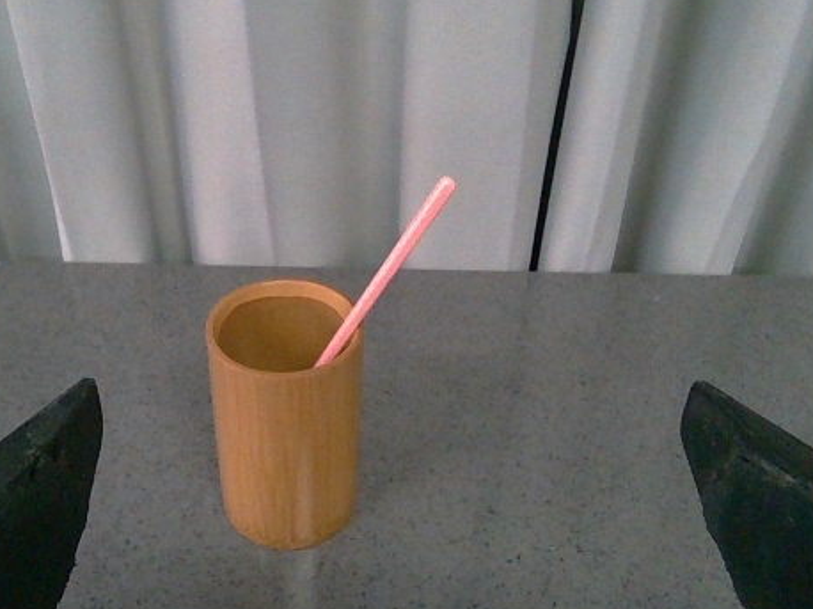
Tell me how far into the scene the holder near (283, 416) sits, measured from the camera. Answer in millimeters.
Answer: Roughly 336 mm
From the camera, how far is the chopstick near (387, 268), in millimeters?
Answer: Roughly 335 mm
Along its longest axis, how long is the holder near (283, 416), in millimeters?
Answer: Roughly 147 mm
The holder near (283, 416): how wide, in millimeters?
Answer: Roughly 73 mm
